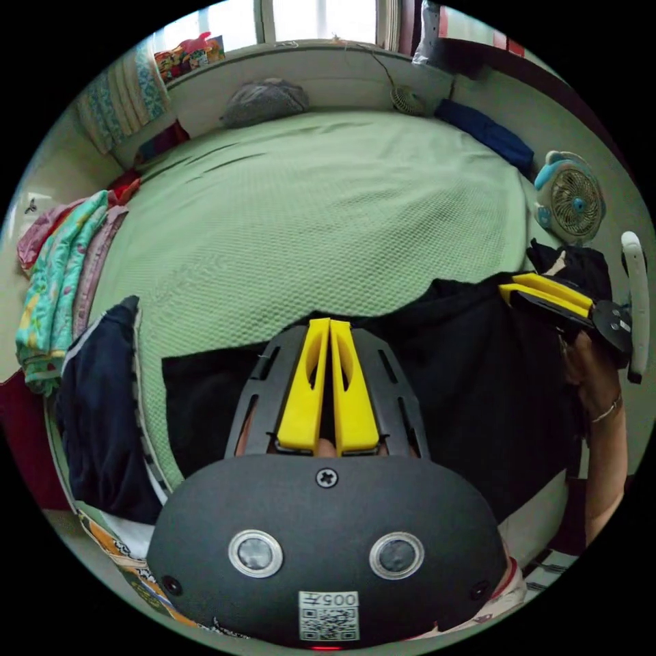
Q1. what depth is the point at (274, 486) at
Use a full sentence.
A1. The z-distance from the camera to the point at (274, 486) is 44 mm.

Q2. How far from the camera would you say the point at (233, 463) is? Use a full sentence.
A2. The point at (233, 463) has a depth from the camera of 47 mm.

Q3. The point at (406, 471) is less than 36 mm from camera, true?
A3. nope

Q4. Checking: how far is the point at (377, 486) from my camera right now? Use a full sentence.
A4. From the viewpoint of this photo, the point at (377, 486) is 45 mm away.

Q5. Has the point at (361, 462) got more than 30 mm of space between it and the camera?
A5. yep

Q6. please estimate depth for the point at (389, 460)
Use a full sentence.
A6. The point at (389, 460) lies at roughly 51 mm from the camera.

